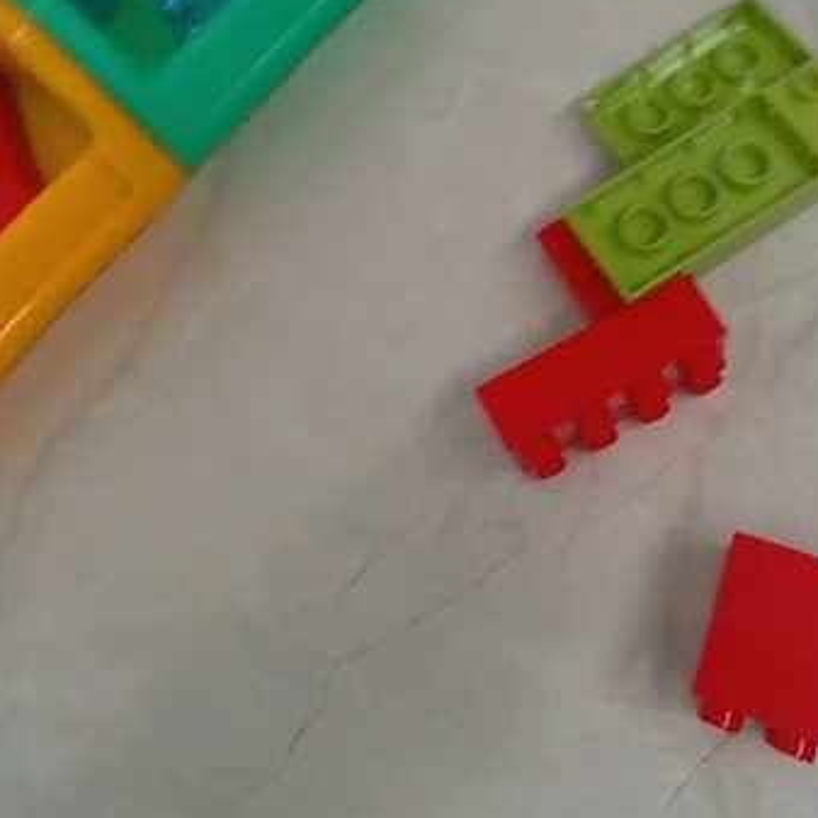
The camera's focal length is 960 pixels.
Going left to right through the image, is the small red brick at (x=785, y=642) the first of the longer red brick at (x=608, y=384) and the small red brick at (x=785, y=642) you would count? no
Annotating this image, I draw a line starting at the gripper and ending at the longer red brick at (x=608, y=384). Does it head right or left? right
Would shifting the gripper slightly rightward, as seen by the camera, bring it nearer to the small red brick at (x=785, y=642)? yes
